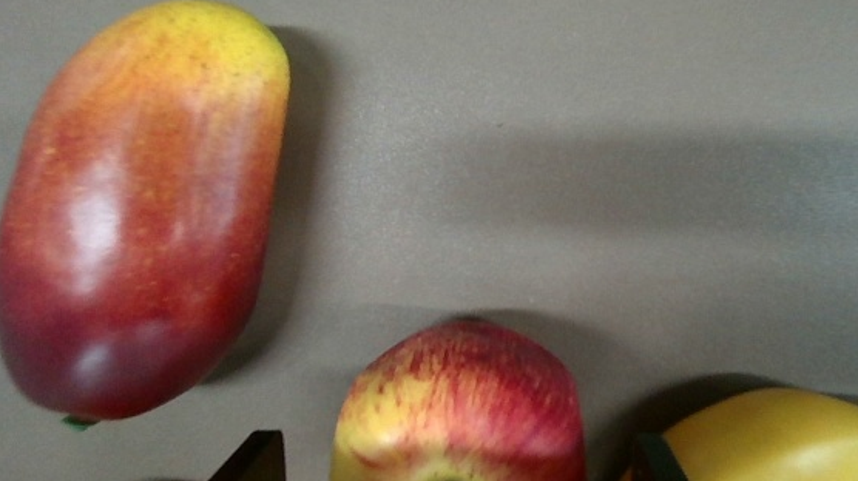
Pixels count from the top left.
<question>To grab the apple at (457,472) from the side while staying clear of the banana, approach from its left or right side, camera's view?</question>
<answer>Left</answer>
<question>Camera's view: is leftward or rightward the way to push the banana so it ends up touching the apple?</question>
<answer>Leftward</answer>
